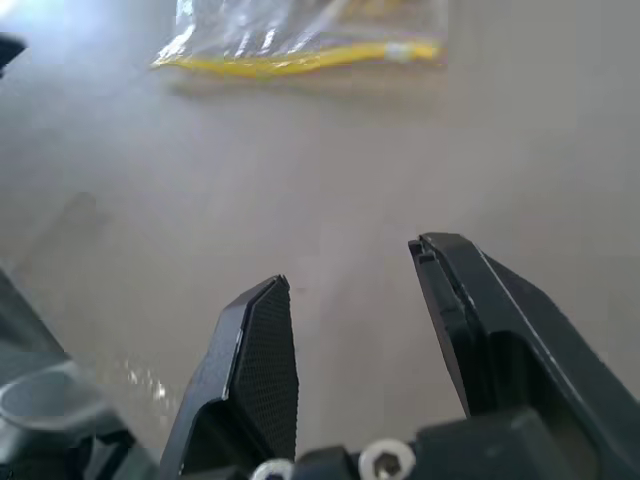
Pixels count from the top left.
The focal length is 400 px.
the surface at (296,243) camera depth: 162 mm
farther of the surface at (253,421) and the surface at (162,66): The surface at (162,66)
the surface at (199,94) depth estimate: 239 mm
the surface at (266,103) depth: 217 mm
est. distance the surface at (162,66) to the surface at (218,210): 141 mm
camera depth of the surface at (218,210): 190 mm
